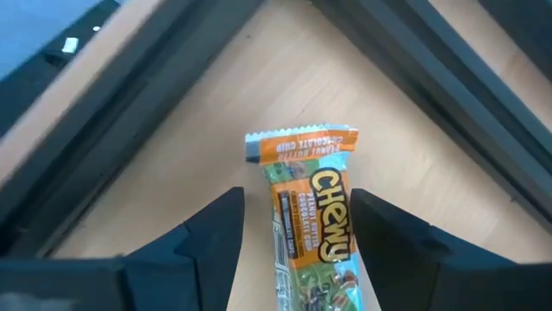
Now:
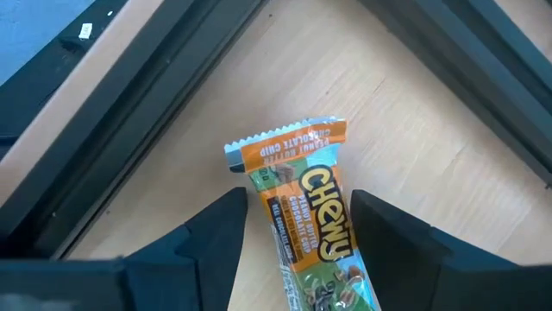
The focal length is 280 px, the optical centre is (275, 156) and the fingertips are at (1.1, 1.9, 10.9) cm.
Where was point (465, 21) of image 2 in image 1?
[427, 45]
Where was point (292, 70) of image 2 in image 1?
[271, 87]
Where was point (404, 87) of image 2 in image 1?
[376, 106]
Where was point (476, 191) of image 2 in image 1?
[447, 203]
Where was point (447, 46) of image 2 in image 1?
[412, 68]
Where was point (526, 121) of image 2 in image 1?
[487, 139]
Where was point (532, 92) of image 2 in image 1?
[492, 112]
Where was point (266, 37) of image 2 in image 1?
[245, 56]
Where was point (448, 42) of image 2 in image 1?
[412, 65]
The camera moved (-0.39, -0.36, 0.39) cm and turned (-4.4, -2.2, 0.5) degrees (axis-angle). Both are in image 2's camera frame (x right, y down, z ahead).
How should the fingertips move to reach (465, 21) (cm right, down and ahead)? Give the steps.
In image 1: (427, 45)
Lens distortion: small
Corrected for the turn = (427, 45) rotated by (4.4, 2.2, -0.5) degrees = (446, 15)
Disparity in x = 446 − 465 = -19 px
Pixels from centre = 446 − 275 = 171 px
Depth = (focal length × move right − pixels from centre × move ahead) ÷ disparity = (280 × (-0.39) − 171 × 0.39) ÷ (-19) = (-109.2 − 66.69) ÷ (-19) = -175.89 ÷ (-19) = 9.3 cm
Right of the camera = (x − centre x) × depth ÷ focal length = (465 − 275) × 9.3 ÷ 280 = 6.3 cm
Down from the camera = (y − centre y) × depth ÷ focal length = (21 − 156) × 9.3 ÷ 280 = -4.5 cm
From the fingertips = (right, down, depth) − fingertips = (6.3, -4.5, 9.3) − (1.1, 1.9, 10.9) = (5.2, -6.4, -1.6) cm
Between the fingers? no
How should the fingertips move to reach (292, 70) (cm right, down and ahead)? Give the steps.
In image 1: (271, 87)
Lens distortion: small
Corrected for the turn = (271, 87) rotated by (4.4, 2.2, -0.5) degrees = (281, 64)
Disparity in x = 281 − 292 = -11 px
Pixels from centre = 281 − 275 = 6 px
Depth = (focal length × move right − pixels from centre × move ahead) ÷ disparity = (280 × (-0.39) − 6 × 0.39) ÷ (-11) = (-109.2 − 2.34) ÷ (-11) = -111.54 ÷ (-11) = 10.1 cm
Right of the camera = (x − centre x) × depth ÷ focal length = (292 − 275) × 10.1 ÷ 280 = 0.6 cm
Down from the camera = (y − centre y) × depth ÷ focal length = (70 − 156) × 10.1 ÷ 280 = -3.1 cm
From the fingertips = (right, down, depth) − fingertips = (0.6, -3.1, 10.1) − (1.1, 1.9, 10.9) = (-0.5, -5.0, -0.8) cm
Between the fingers? no
